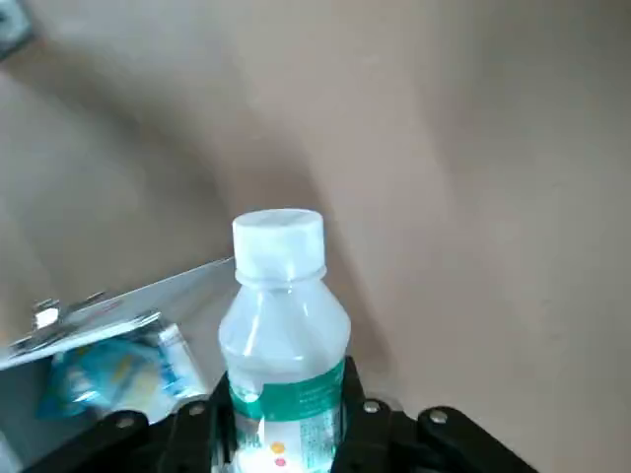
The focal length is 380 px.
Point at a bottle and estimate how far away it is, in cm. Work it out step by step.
Position in the image: (286, 327)
Edges: (219, 340), (348, 340)
Size in pixels = 348 − 219 = 129 px
Physical size ≈ 4.2 cm
Depth = focal length × physical size ÷ size in pixels = 380 × 4.2 ÷ 129 = 12.4 cm
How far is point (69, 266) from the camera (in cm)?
39.1
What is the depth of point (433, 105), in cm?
25.1
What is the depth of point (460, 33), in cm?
23.5
